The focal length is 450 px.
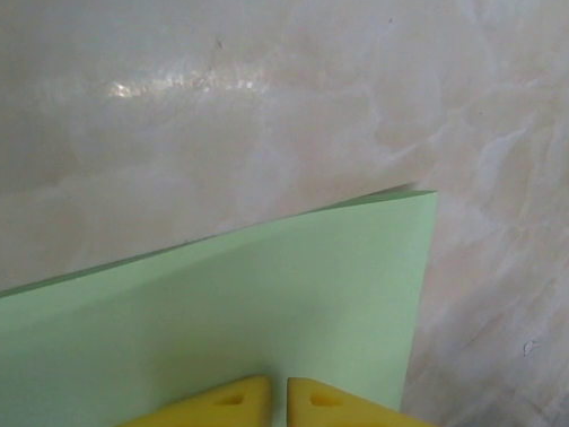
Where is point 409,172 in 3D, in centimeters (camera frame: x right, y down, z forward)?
(2.7, -0.9, 9.9)

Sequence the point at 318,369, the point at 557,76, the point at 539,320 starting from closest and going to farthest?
the point at 318,369
the point at 557,76
the point at 539,320

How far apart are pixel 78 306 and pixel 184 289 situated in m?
0.017

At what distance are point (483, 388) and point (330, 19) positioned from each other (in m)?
0.148

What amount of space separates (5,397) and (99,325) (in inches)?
0.61

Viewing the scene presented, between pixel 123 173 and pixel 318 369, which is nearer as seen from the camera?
pixel 123 173

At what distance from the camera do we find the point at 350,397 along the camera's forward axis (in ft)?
0.261

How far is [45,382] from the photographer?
0.204ft

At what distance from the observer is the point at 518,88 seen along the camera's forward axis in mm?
116

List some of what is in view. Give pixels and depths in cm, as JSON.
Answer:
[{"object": "flat sheet", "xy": [257, 301], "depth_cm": 8.3}]

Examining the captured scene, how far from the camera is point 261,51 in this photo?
6.8 centimetres

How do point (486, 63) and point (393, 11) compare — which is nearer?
point (393, 11)

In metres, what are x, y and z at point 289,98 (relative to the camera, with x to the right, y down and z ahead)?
(0.001, -0.019, 0.074)

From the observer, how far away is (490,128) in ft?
0.371

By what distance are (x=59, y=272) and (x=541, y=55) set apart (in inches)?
4.86

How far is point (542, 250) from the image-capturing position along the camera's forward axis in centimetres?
15.7

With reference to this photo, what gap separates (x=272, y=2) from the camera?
2.66 inches

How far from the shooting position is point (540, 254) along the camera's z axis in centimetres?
15.7
